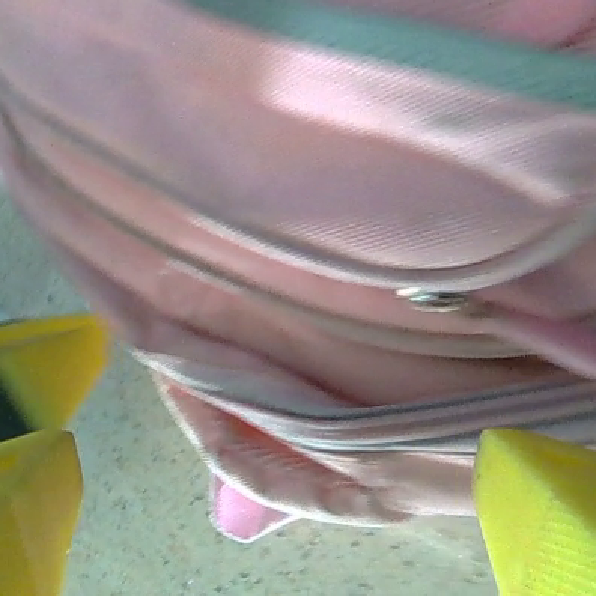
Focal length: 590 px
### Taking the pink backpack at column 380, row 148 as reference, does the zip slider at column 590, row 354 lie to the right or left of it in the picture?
right

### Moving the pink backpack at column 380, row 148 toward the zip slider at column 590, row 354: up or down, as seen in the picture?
down

